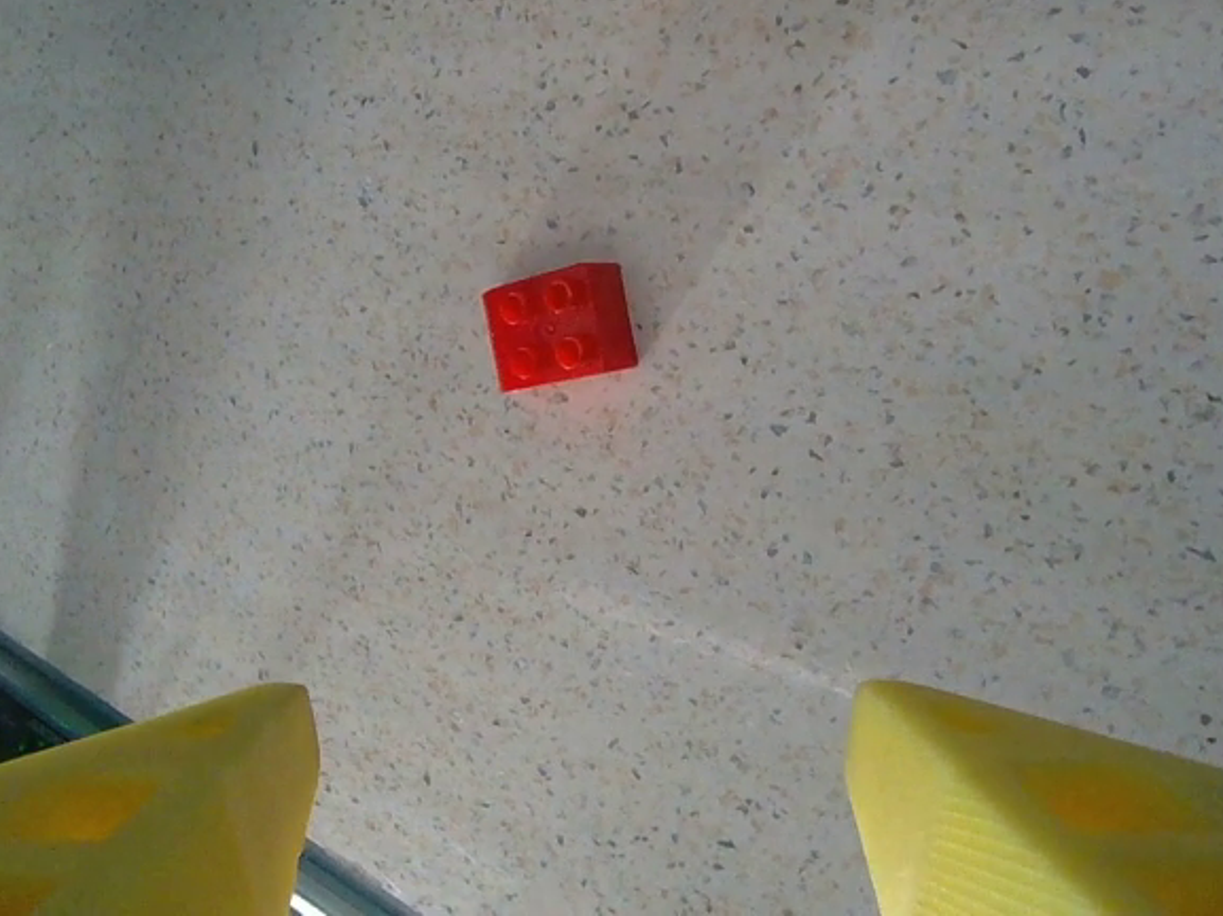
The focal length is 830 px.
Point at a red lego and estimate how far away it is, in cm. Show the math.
Position in the image: (560, 325)
Edges: (490, 340), (629, 311)
Apparent size = sqrt((629 - 490)^2 + (340 - 311)^2) = 142 px
Real size ≈ 4.3 cm
Distance = focal length * real size / apparent size = 830 * 4.3 / 142 = 25.1 cm
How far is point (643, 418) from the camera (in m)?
0.249
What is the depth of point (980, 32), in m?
0.188
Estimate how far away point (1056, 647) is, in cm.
19.6
